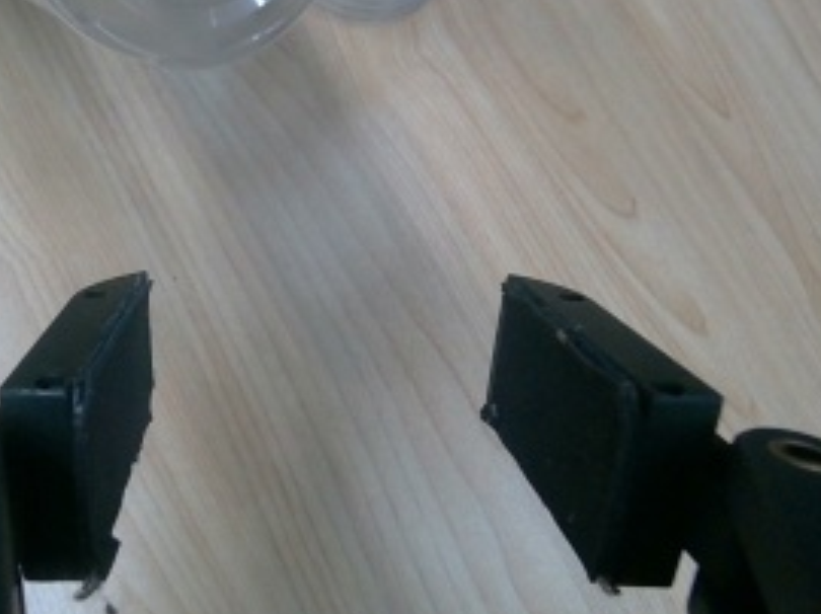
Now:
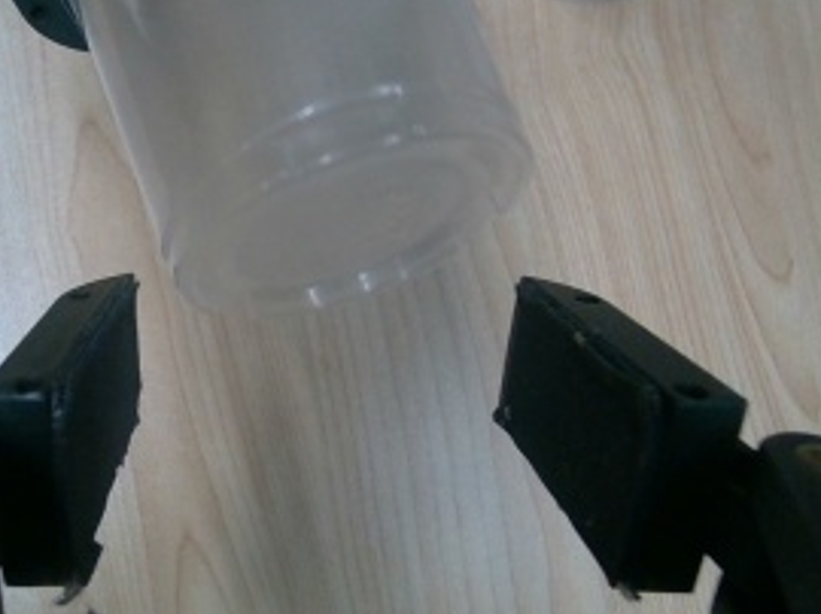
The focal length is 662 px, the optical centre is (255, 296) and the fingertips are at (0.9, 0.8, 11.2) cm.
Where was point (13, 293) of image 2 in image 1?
out of view
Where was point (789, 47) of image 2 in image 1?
[568, 21]
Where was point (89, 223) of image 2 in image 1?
out of view
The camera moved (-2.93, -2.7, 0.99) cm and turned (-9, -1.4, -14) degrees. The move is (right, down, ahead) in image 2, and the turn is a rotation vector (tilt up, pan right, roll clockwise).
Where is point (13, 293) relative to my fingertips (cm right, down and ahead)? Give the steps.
In image 1: out of view, so can't triangulate
Estimated depth ~ 19.2 cm
Right of the camera = (x - centre x) * depth / focal length = (13 - 255) * 19.2 / 662 = -7.0 cm
Down from the camera = (y - centre y) * depth / focal length = (293 - 296) * 19.2 / 662 = -0.1 cm
From the fingertips = (right, down, depth) - fingertips = (-7.0, -0.1, 19.2) - (0.9, 0.8, 11.2) = (-7.9, -0.9, 8.0) cm
Between the fingers? no
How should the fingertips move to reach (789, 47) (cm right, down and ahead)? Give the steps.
In image 1: (568, 21)
Lens distortion: small
With the camera's turn undone = (568, 21) rotated by (9, 1.4, 14) degrees = (688, -17)
Shift in x = 688 - 789 = -101 px
Pixels from centre = 688 - 255 = 433 px
Depth = (focal length * move right - pixels from centre * move ahead) / shift = (662 * (-2.93) - 433 * 0.99) / (-101) = (-1939.66 - 428.67) / (-101) = -2368.33 / (-101) = 23.4 cm
Right of the camera ~ 19.0 cm
Down from the camera ~ -8.9 cm
From the fingertips = (right, down, depth) - fingertips = (19.0, -8.9, 23.4) - (0.9, 0.8, 11.2) = (18.1, -9.7, 12.2) cm
Between the fingers? no
